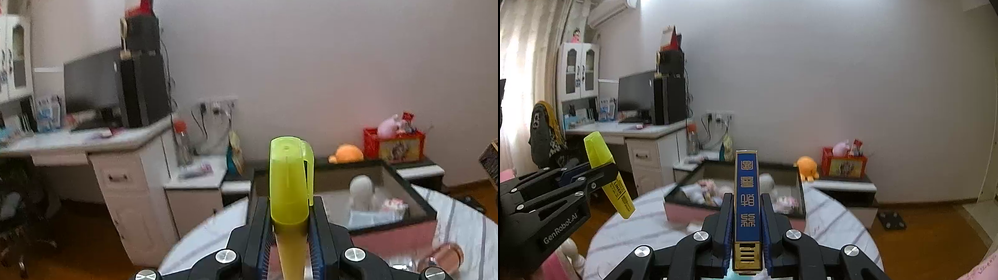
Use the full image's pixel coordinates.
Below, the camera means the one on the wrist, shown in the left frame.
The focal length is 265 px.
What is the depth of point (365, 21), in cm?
137.9
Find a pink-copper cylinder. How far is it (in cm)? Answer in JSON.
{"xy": [447, 255], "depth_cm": 26.0}
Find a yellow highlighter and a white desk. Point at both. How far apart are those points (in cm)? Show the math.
Yellow highlighter: pixel (290, 197), depth ≈ 10.2 cm
White desk: pixel (130, 150), depth ≈ 99.5 cm
Gap in the image plane ≈ 67.4 cm
Depth gap = 99.5 - 10.2 = 89.3 cm
Straight-line distance = √(gap in the image plane² + depth gap²) = √(67.4² + 89.3²) = 111.9 cm
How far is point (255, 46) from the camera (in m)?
1.41
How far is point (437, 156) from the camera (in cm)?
160.8
